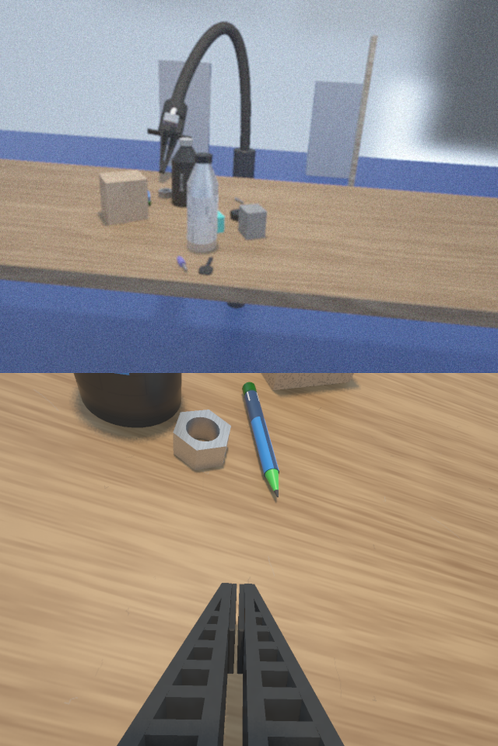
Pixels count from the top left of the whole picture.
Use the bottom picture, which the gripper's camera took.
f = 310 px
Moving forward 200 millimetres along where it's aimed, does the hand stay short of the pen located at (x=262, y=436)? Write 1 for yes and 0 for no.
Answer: 0
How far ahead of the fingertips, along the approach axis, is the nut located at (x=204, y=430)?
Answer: 103 millimetres
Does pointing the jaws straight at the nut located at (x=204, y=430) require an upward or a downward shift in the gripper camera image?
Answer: up
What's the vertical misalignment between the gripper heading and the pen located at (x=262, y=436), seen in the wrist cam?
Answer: up by 69 millimetres
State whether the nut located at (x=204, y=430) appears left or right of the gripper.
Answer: left
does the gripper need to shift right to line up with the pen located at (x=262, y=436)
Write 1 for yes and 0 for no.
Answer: 1
